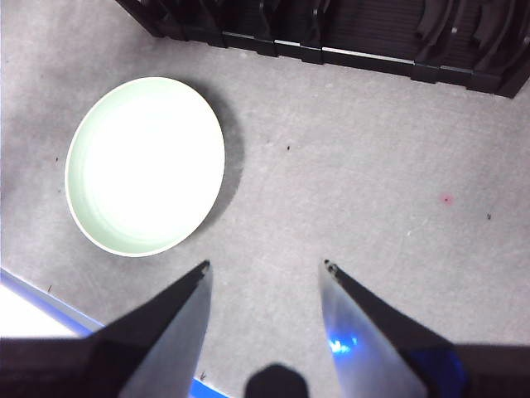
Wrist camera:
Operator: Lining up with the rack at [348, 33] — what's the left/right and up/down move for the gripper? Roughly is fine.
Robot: right by 8 cm, up by 9 cm
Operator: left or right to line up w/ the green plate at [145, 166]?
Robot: left
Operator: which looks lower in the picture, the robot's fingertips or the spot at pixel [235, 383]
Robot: the spot at pixel [235, 383]
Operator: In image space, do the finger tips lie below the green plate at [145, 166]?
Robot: yes
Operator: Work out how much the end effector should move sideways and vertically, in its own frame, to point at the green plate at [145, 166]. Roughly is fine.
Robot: left by 15 cm, down by 5 cm
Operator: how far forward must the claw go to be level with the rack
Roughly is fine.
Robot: approx. 30 cm
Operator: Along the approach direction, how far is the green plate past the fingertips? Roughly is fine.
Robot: approx. 31 cm
